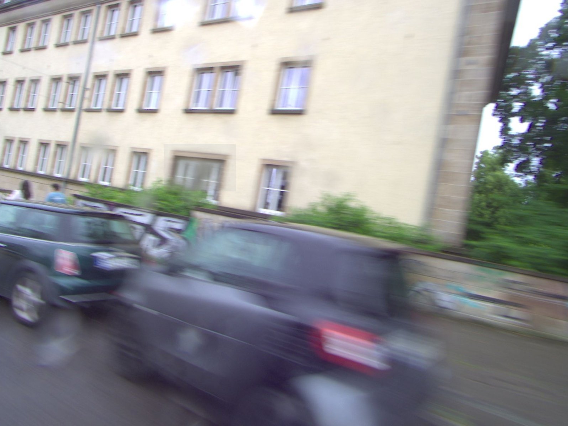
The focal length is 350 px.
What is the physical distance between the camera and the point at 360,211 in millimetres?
9532

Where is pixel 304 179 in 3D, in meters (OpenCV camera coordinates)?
(0.70, -1.16, 12.66)

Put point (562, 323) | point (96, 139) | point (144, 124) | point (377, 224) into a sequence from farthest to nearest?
1. point (96, 139)
2. point (144, 124)
3. point (377, 224)
4. point (562, 323)

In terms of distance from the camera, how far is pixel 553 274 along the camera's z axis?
741 cm

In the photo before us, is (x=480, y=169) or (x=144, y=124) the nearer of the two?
(x=144, y=124)

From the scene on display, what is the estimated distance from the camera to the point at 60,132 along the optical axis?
19.7 m

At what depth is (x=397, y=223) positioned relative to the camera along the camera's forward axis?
1106cm

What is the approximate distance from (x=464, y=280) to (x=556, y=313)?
1632mm

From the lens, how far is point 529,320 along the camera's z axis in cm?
708

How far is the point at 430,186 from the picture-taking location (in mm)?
10826

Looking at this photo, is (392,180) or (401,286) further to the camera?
(392,180)

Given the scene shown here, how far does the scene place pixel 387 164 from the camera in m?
11.4

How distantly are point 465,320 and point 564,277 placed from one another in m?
1.99

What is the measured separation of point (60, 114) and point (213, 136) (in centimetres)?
1163

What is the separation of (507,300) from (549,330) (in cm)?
86

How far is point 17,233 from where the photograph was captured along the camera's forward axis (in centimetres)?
430

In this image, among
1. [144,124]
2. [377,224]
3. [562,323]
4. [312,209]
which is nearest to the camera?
[562,323]

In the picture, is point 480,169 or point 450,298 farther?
point 480,169

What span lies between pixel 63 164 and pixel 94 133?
10.9 ft

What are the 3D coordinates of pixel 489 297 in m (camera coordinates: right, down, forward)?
(4.15, 1.66, 7.32)

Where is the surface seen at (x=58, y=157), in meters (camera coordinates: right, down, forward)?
(-13.31, -3.18, 19.95)

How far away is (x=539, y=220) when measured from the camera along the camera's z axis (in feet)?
29.5

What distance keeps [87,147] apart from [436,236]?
17.7 meters
